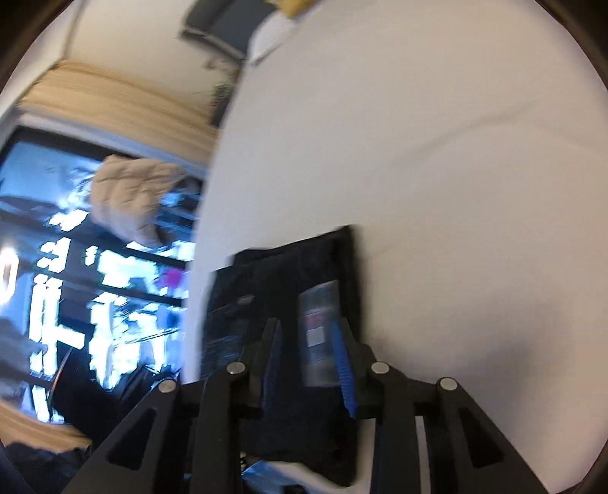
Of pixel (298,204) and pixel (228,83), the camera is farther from pixel (228,83).
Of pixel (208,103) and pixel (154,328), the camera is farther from pixel (154,328).
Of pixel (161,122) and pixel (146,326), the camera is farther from pixel (146,326).
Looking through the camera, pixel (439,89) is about 0.17 m away.
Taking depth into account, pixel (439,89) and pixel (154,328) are 3.04 m apart.
